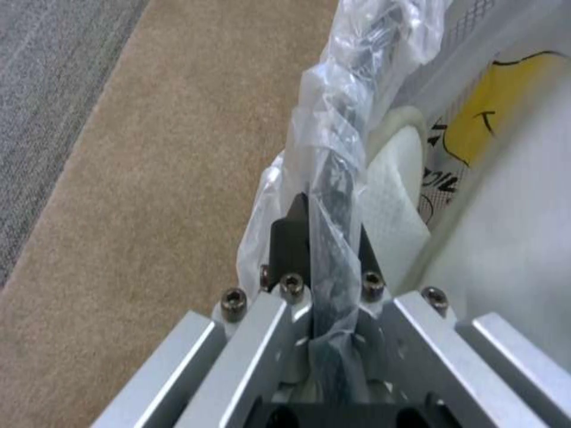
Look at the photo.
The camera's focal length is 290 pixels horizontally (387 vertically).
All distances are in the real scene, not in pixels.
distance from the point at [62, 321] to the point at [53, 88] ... 29.0 centimeters
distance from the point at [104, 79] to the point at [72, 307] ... 28.3 centimeters
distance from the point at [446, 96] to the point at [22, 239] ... 48.0 centimeters
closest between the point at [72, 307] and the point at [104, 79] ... The point at [72, 307]
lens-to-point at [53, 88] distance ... 45.0 centimeters
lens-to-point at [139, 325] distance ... 34.1 centimeters
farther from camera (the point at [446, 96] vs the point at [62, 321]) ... The point at [62, 321]
